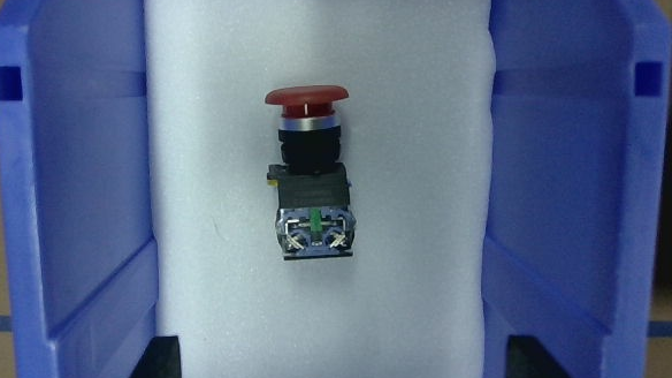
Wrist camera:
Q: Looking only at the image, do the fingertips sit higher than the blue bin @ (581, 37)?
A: No.
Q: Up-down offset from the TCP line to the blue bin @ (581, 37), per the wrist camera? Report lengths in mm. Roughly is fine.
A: It's 95 millimeters up.
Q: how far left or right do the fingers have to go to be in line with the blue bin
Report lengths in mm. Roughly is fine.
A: Roughly 83 millimeters to the right for the blue bin.
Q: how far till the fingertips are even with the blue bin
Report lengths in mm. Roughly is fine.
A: Around 37 millimeters to go.
